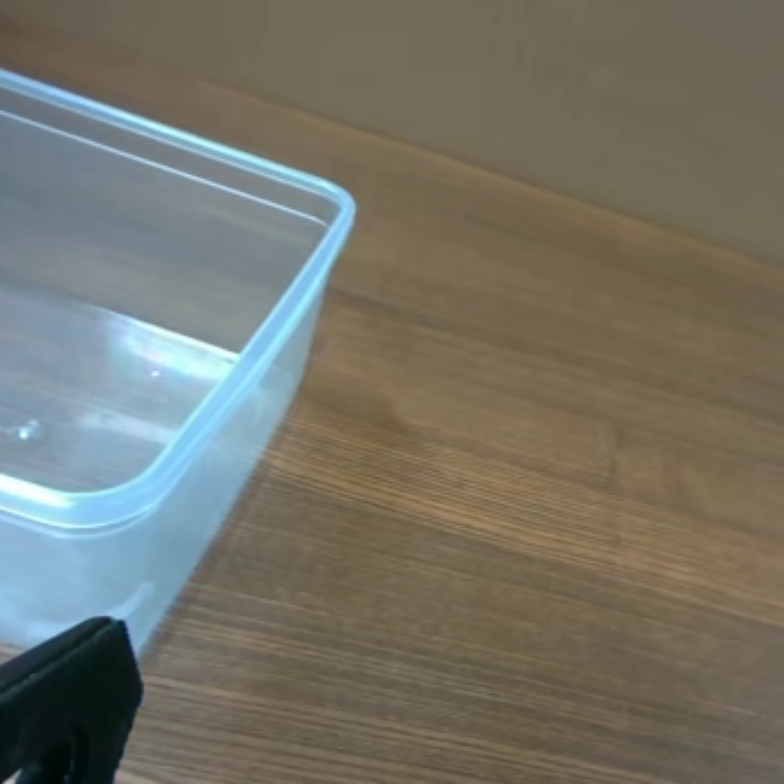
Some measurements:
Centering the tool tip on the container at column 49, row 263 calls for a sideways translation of 0.204 m to the left.
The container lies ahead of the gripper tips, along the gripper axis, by 0.258 m.
